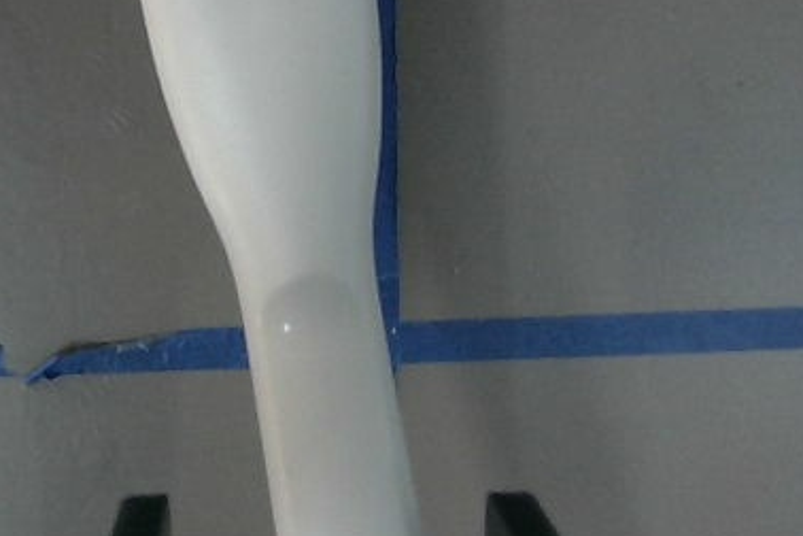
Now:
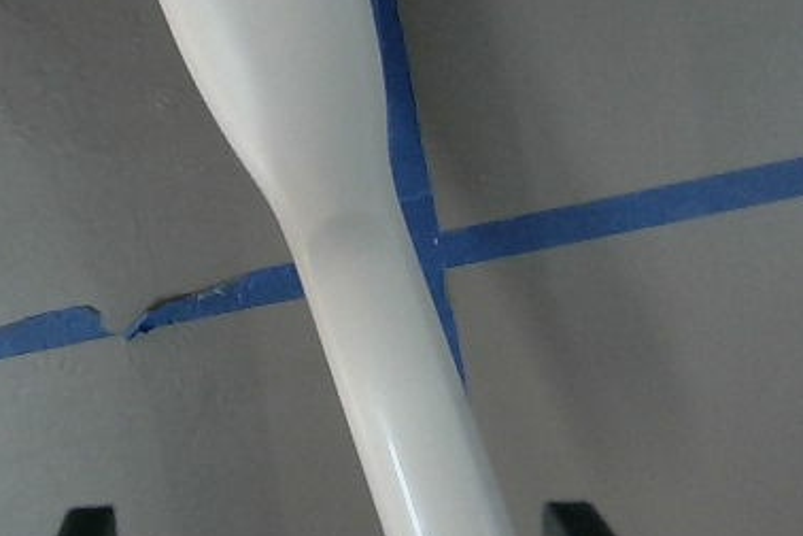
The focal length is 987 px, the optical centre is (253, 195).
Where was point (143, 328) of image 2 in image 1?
[48, 374]
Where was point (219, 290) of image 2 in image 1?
[144, 344]
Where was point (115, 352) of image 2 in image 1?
[11, 395]
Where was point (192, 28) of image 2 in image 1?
[172, 31]
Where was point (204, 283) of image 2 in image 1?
[128, 335]
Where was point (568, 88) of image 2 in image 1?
[564, 187]
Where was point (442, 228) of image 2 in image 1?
[404, 318]
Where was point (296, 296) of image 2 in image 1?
[229, 365]
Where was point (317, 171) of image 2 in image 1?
[287, 221]
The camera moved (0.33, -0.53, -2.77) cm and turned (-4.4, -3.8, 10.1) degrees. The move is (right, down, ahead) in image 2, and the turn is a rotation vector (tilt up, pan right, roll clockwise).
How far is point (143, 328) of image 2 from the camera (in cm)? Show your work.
In image 1: (48, 374)
Lens distortion: small
With the camera's turn undone = (48, 374) rotated by (4.4, 3.8, -10.1) degrees = (144, 322)
Parallax in y = 322 − 328 = -6 px, too small to triangulate
Depth ≈ 25.1 cm
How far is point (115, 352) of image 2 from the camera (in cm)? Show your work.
In image 1: (11, 395)
Lens distortion: small
With the camera's turn undone = (11, 395) rotated by (4.4, 3.8, -10.1) degrees = (113, 348)
Parallax in y = 348 − 352 = -4 px, too small to triangulate
Depth ≈ 25.4 cm
